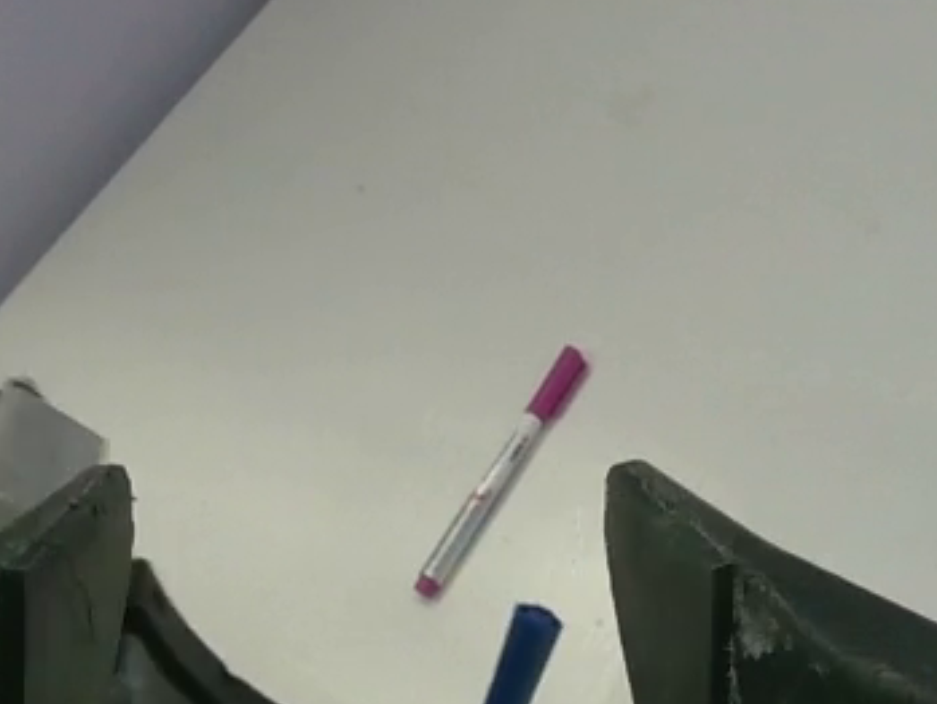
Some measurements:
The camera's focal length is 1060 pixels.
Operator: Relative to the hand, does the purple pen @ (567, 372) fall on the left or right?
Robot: right
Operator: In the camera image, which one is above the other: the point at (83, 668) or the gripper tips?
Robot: the gripper tips
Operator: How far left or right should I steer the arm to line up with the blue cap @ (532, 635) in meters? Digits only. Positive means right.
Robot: 0.039
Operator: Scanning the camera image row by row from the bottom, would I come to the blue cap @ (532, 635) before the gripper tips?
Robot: yes
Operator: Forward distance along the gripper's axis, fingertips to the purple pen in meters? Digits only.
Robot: 0.239
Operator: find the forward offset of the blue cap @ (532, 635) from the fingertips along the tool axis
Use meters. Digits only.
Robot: 0.029
